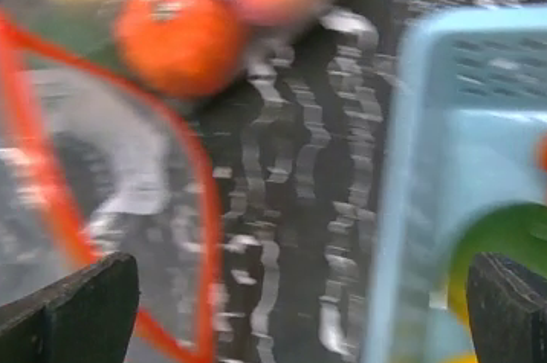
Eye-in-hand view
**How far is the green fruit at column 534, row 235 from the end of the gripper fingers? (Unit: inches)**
5.7 inches

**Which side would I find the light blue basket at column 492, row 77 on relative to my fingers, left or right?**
right

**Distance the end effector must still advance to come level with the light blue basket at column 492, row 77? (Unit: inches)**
6.0 inches

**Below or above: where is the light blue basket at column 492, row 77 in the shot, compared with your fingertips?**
above

